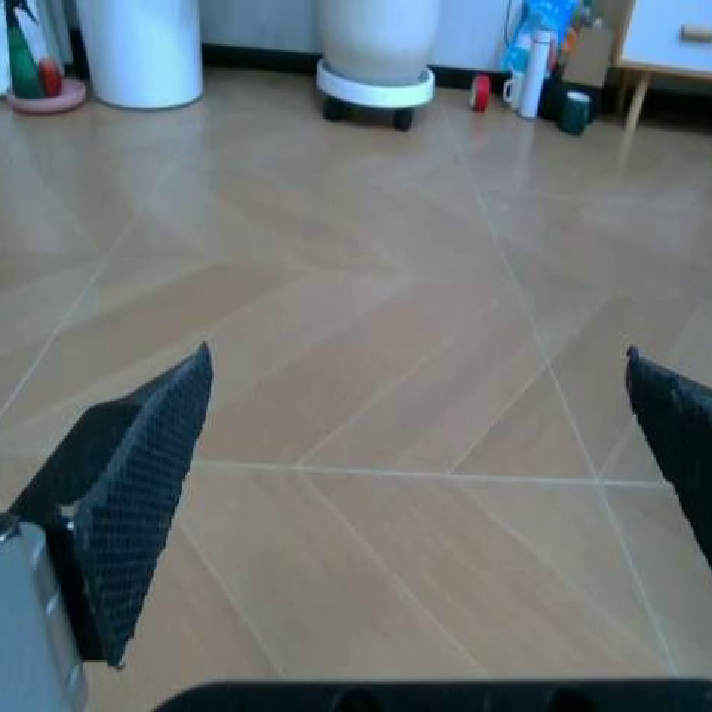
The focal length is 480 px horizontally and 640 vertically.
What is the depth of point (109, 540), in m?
0.074
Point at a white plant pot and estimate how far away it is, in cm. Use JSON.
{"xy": [376, 40], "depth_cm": 140.1}
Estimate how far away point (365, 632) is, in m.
0.498
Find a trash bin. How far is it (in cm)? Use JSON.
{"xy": [141, 43], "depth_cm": 139.1}
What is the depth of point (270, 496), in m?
0.598
